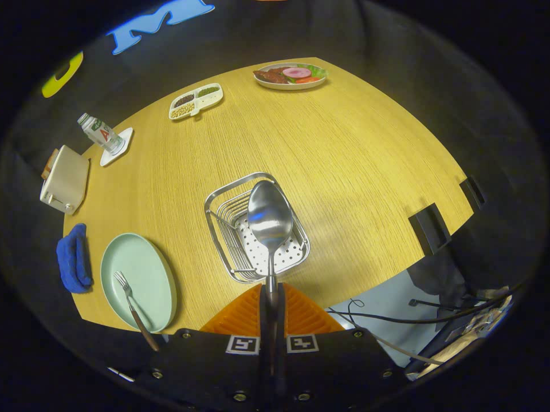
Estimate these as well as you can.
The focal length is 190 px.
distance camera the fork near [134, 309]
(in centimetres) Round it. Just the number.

21

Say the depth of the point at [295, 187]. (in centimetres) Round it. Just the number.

27

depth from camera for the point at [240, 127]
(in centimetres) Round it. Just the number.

34

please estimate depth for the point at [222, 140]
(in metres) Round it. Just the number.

0.33

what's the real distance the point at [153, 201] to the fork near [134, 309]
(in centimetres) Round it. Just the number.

24

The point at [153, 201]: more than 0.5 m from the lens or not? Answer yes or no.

no

